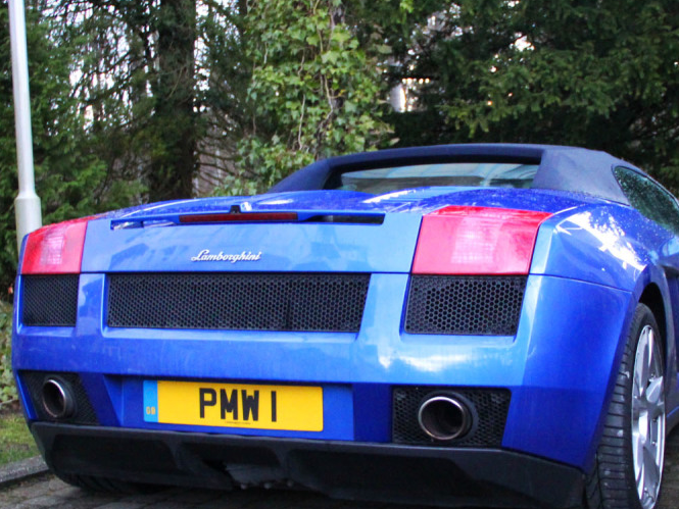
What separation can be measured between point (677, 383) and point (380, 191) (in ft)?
4.42

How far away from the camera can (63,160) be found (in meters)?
11.4

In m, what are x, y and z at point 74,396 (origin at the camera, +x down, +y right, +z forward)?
(0.45, -0.84, 3.50)

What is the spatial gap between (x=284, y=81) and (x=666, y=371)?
5.70 meters

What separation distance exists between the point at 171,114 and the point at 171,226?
43.8 feet

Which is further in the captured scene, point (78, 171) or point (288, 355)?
point (78, 171)

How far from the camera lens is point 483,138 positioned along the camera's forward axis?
11.6m

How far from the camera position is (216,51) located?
634 inches

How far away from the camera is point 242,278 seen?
3313 mm

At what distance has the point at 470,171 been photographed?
13.7 ft

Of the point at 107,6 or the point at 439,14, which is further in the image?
the point at 107,6

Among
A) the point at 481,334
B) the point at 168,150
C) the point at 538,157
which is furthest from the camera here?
the point at 168,150

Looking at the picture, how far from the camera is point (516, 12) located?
11.0 metres

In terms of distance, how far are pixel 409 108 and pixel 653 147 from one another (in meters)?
2.92

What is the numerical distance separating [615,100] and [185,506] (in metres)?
7.69

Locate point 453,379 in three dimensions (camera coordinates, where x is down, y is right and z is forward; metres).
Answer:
(0.34, 0.31, 3.00)

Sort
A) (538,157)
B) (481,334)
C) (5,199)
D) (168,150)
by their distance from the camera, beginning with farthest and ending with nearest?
1. (168,150)
2. (5,199)
3. (538,157)
4. (481,334)

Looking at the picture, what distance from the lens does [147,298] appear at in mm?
3450

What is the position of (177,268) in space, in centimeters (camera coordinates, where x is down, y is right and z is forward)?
(4, -50, 339)

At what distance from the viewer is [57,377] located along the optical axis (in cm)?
353

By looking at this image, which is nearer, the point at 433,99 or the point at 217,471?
the point at 217,471

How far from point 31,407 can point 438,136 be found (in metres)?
9.04

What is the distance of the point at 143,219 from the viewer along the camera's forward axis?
3603mm
